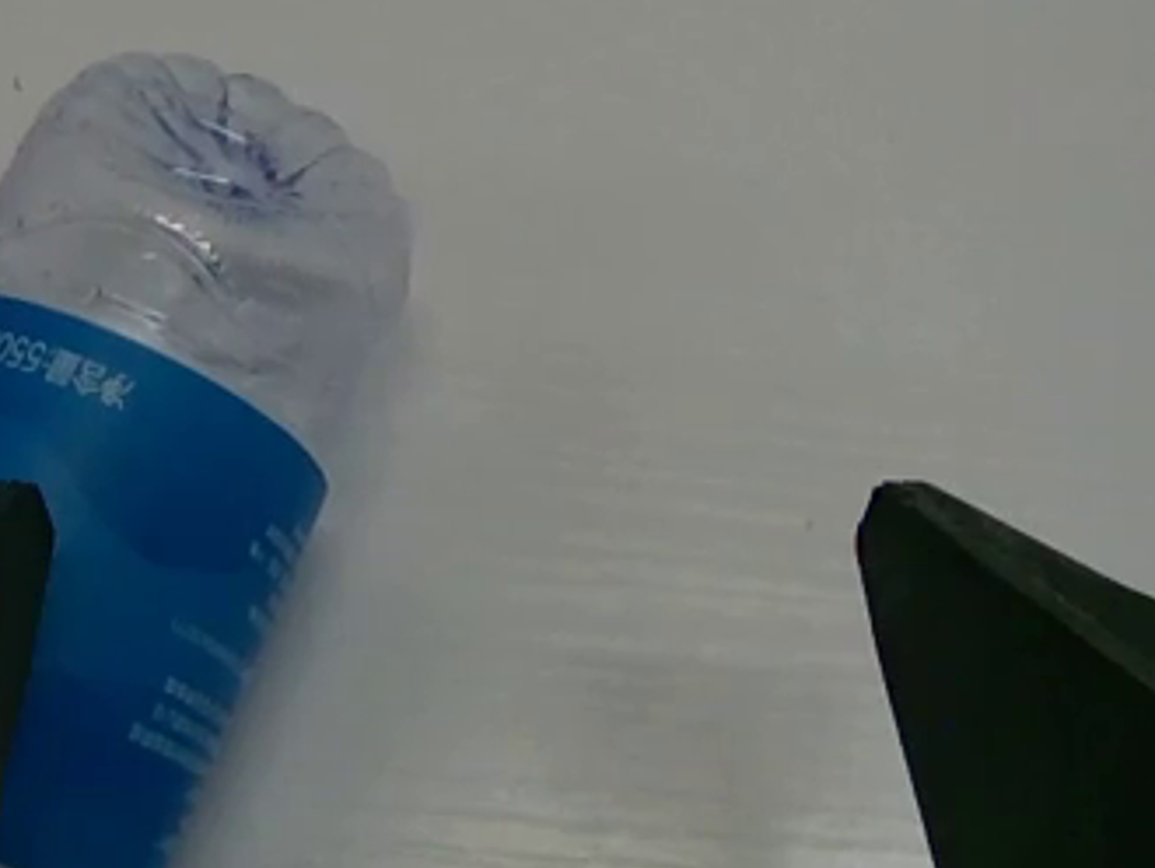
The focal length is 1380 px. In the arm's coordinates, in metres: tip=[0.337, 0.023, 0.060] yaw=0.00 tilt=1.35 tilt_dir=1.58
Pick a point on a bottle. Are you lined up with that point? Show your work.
Bottle: at (159, 313)
Going straight down, the gripper lands at: (490, 689)
Offset right in the image: about -0.038 m
Offset up in the image: about 0.034 m
Image right, in the arm's axes = (cos(yaw), sin(yaw)) = (cos(0.00), sin(0.00)) = (1.000, 0.000)
Image up, in the arm's axes = (-sin(yaw), cos(yaw)) = (0.000, 1.000)
Move = offset right * image right + offset up * image up = -0.038 * (1.000, 0.000) + 0.034 * (0.000, 1.000) = (-0.038, 0.034) m
Target = tip + move = (0.337, 0.023) + (-0.038, 0.034) = (0.299, 0.057) m
Length of the move = sqrt((-0.038)^2 + 0.034^2) = 0.051 m
Lined up (within 0.02 m)? 0.051 >= 0.02, so no
